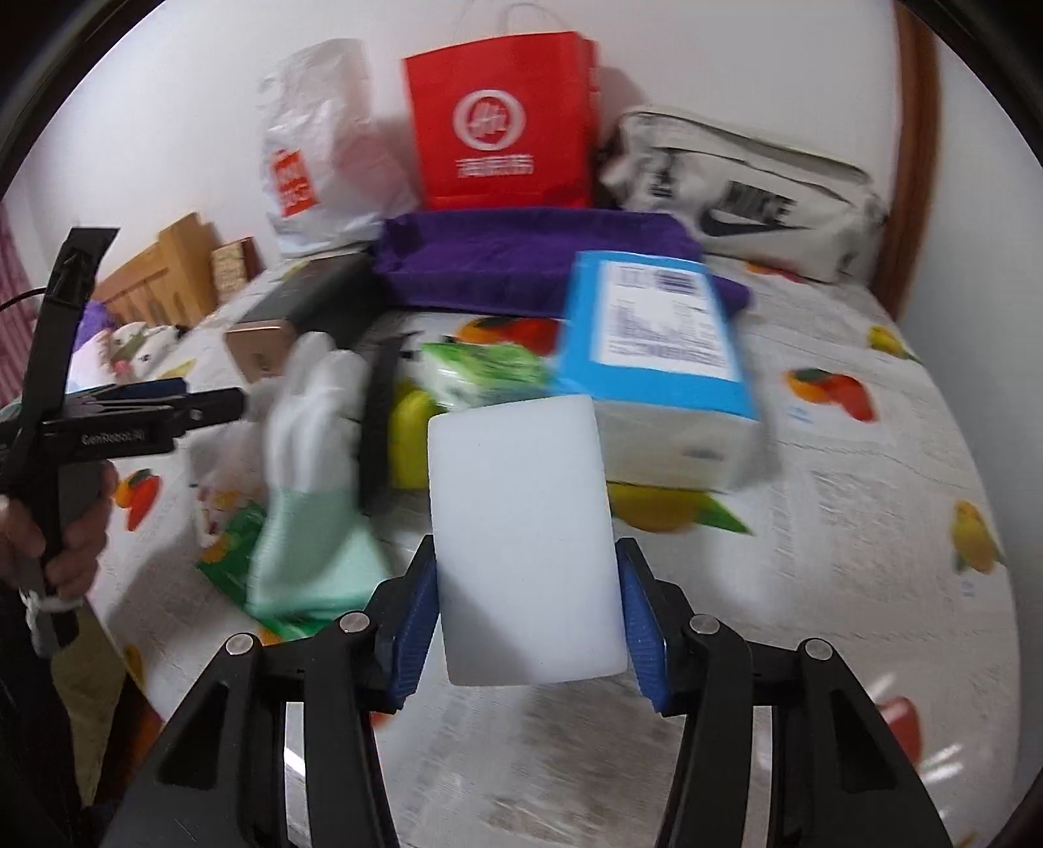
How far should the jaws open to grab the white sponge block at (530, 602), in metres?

0.048 m

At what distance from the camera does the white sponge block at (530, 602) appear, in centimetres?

10.0 cm

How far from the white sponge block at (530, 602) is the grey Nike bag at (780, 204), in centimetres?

48.3 cm

